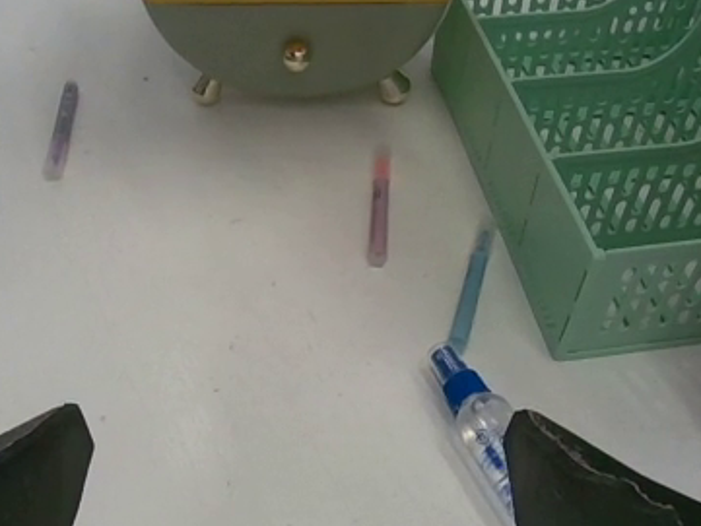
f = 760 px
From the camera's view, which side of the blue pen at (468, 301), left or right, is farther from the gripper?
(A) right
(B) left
A

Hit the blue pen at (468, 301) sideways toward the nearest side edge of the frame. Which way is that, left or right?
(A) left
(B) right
B

